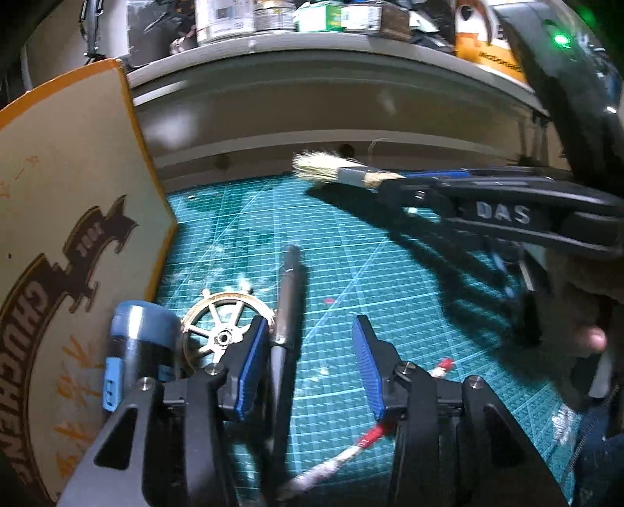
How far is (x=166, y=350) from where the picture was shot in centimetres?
9.0

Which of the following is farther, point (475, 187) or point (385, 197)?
point (385, 197)

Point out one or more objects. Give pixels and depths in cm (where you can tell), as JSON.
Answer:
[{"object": "leaning box", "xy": [59, 234]}, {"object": "green cutting mat", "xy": [390, 293], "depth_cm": 14.7}, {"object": "dark metal pen", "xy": [287, 304], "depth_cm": 13.2}, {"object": "blue-capped cylinder", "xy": [135, 339], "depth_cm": 8.1}]

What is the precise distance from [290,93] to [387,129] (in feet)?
0.408

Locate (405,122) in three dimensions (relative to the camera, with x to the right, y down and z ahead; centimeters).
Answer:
(11.9, -17.6, 25.2)

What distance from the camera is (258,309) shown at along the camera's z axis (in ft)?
0.455

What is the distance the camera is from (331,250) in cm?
16.9

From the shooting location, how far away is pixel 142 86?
0.174 metres

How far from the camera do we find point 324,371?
0.384 feet

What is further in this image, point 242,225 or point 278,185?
point 278,185

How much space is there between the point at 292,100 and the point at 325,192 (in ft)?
0.408

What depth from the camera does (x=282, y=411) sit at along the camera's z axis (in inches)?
3.95

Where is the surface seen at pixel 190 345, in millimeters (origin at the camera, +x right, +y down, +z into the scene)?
(-71, 49, 124)

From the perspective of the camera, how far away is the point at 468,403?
55 millimetres

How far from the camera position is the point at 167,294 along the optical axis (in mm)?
147

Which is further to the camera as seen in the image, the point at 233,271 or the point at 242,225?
the point at 242,225

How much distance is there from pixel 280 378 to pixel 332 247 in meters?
0.098

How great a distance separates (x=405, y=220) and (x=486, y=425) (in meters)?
0.169
